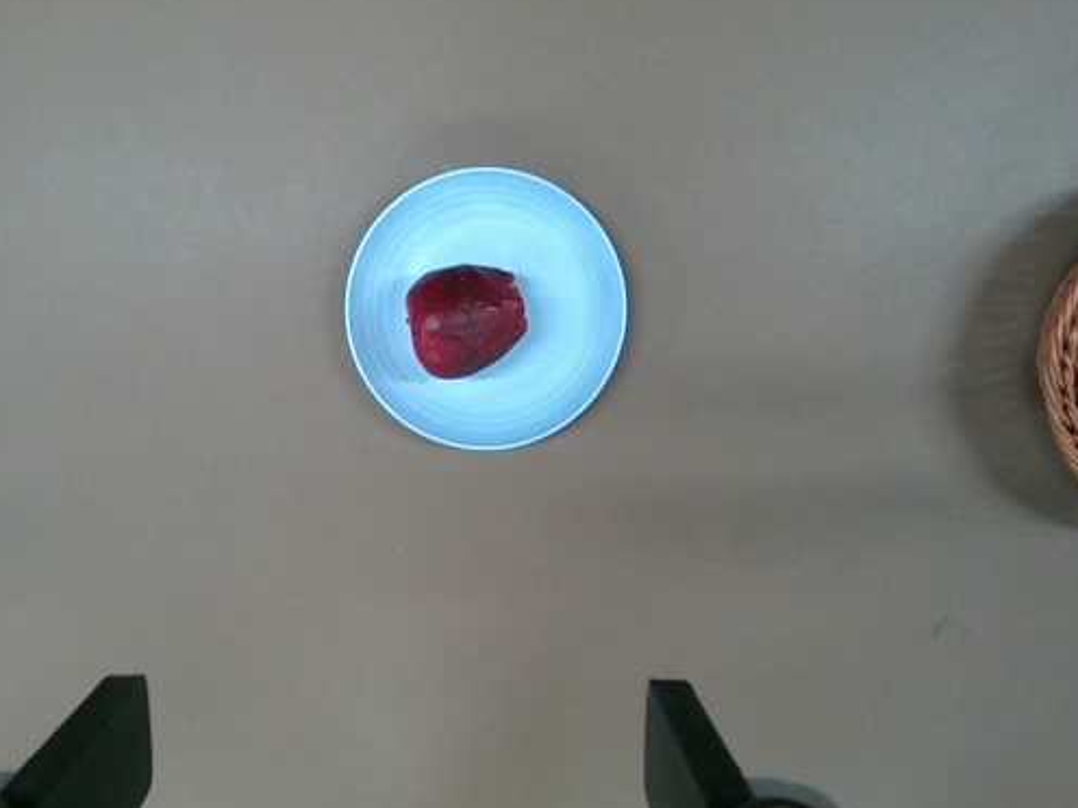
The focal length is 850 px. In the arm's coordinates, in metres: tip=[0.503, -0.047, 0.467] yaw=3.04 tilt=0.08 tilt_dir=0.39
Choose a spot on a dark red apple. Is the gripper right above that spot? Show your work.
Dark red apple: pixel (466, 309)
Where the gripper would land: (478, 419)
Gap right in the picture: about -0.004 m
Gap up in the picture: about 0.079 m
Picture right, in the arm's axes = (cos(yaw), sin(yaw)) = (cos(3.04), sin(3.04)) = (-0.995, 0.101)
Picture up, in the arm's axes = (-sin(yaw), cos(yaw)) = (-0.101, -0.995)
Move = gap right * picture right + gap up * picture up = -0.004 * (-0.995, 0.101) + 0.079 * (-0.101, -0.995) = (-0.004, -0.079) m
Goal = tip + move = (0.503, -0.047) + (-0.004, -0.079) = (0.499, -0.126) m
Distance to move = sqrt((-0.004)^2 + (-0.079)^2) = 0.079 m
Lined up (within 0.02 m)? 0.079 >= 0.02, so no
